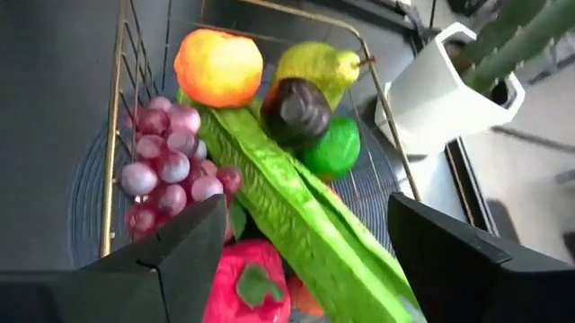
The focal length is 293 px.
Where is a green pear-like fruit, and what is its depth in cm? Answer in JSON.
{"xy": [319, 65], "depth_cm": 24.1}
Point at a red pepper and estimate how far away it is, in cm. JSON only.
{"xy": [247, 283], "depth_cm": 19.3}
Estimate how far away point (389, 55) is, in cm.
52.7
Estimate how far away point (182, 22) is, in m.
0.363
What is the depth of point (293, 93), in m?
0.214
